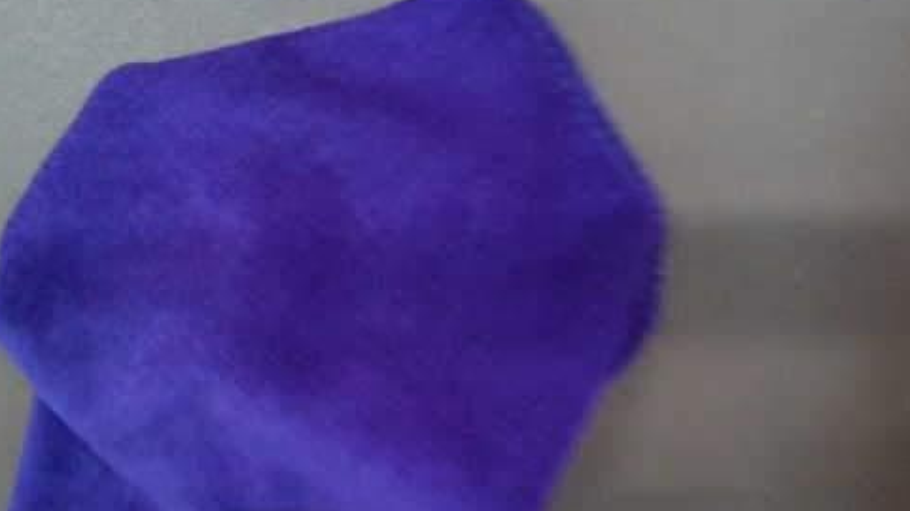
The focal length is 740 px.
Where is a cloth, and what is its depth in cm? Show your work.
Pixel: (337, 305)
Edges: (15, 365), (617, 372)
Size in the image = sqrt((617 - 15)^2 + (372 - 365)^2) = 602 px
Physical size: about 13.3 cm
Depth = focal length * physical size / size in the image = 740 * 13.3 / 602 = 16.3 cm
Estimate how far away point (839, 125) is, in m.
0.168
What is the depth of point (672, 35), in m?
0.166
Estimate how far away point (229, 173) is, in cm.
16.3
